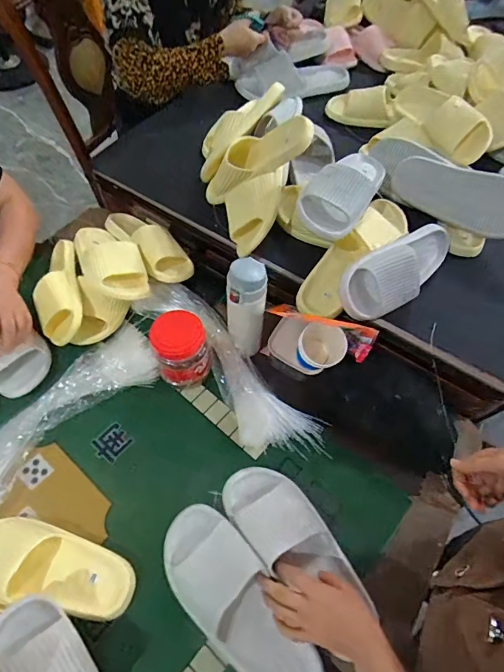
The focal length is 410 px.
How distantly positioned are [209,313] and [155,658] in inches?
21.17

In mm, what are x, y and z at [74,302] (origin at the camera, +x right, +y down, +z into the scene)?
(-323, -61, 752)

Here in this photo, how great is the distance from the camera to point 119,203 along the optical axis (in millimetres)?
998

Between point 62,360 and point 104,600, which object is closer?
point 104,600

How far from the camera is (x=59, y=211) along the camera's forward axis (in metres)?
2.272

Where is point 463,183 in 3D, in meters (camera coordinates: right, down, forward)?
(0.392, -0.283, 0.765)

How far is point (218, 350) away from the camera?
0.758 m

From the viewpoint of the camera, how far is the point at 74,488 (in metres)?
0.680

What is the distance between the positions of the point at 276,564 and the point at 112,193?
847 millimetres

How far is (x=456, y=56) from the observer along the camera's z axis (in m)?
0.987

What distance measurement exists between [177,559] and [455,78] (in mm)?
1160

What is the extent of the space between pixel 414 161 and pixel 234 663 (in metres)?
0.868

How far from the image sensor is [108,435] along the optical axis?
723mm

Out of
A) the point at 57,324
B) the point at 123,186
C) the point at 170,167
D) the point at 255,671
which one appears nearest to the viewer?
the point at 255,671

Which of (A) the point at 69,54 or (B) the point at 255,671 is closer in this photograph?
(B) the point at 255,671

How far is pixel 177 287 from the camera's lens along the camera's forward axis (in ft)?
2.736

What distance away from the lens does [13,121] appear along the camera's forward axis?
2.334 metres

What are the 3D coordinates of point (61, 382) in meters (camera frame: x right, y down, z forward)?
(-0.330, 0.080, 0.714)

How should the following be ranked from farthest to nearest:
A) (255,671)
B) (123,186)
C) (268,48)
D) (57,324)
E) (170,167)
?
(170,167) → (268,48) → (123,186) → (57,324) → (255,671)

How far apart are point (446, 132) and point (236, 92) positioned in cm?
51.8

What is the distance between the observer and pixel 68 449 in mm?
705

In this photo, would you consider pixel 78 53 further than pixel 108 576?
Yes

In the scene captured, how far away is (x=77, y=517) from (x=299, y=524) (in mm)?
351
